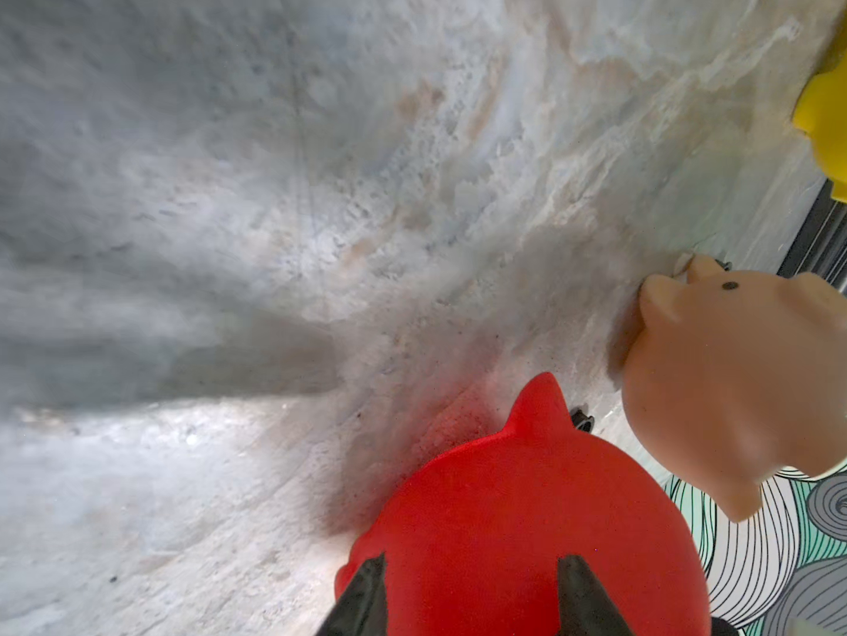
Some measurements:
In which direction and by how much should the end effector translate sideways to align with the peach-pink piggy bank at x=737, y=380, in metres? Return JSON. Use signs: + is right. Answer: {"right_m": 0.126}
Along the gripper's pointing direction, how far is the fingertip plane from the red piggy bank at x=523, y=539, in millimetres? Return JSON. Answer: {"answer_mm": 13}
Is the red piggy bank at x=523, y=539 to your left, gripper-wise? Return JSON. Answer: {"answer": false}
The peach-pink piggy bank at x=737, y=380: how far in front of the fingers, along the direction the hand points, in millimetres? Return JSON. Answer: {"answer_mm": 97}
